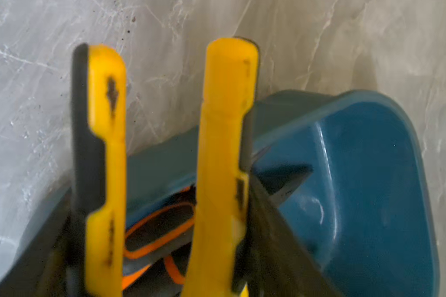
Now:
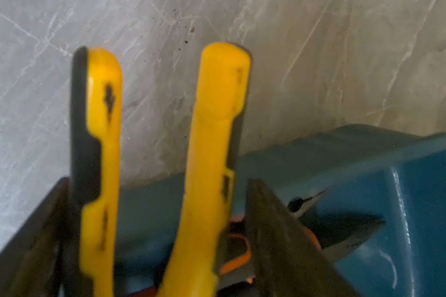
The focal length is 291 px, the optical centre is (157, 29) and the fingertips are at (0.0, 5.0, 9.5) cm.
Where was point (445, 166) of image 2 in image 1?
[354, 117]
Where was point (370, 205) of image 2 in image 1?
[300, 156]
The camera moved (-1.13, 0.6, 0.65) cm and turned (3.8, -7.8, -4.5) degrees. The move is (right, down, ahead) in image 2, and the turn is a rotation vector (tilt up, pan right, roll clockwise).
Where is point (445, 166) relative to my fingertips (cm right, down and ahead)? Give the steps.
Same point in image 1: (354, 117)
Lens distortion: small
Without the rotation = (354, 117) rotated by (-3.8, 7.8, 4.5) degrees = (415, 169)
Parallax in x = 415 − 445 = -30 px
Pixels from centre = 415 − 157 = 258 px
Depth = (focal length × move right − pixels from centre × move ahead) ÷ parallax = (291 × (-1.13) − 258 × 0.65) ÷ (-30) = (-328.83 − 167.7) ÷ (-30) = -496.53 ÷ (-30) = 16.6 cm
Right of the camera ≈ 16.5 cm
Down from the camera ≈ 7.3 cm
Offset = (right, down, depth) − fingertips = (16.5, 7.3, 16.6) − (0.0, 5.0, 9.5) = (16.5, 2.3, 7.1) cm
Would closing now pinch that exact spot? no
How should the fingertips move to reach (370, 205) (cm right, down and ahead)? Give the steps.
Same point in image 1: (300, 156)
Lens distortion: small
Without the rotation = (300, 156) rotated by (-3.8, 7.8, 4.5) degrees = (346, 205)
Parallax in x = 346 − 370 = -24 px
Pixels from centre = 346 − 157 = 189 px
Depth = (focal length × move right − pixels from centre × move ahead) ÷ parallax = (291 × (-1.13) − 189 × 0.65) ÷ (-24) = (-328.83 − 122.85) ÷ (-24) = -451.68 ÷ (-24) = 18.8 cm
Right of the camera ≈ 13.8 cm
Down from the camera ≈ 10.7 cm
Offset = (right, down, depth) − fingertips = (13.8, 10.7, 18.8) − (0.0, 5.0, 9.5) = (13.8, 5.7, 9.3) cm
Would closing now pinch that exact spot? no
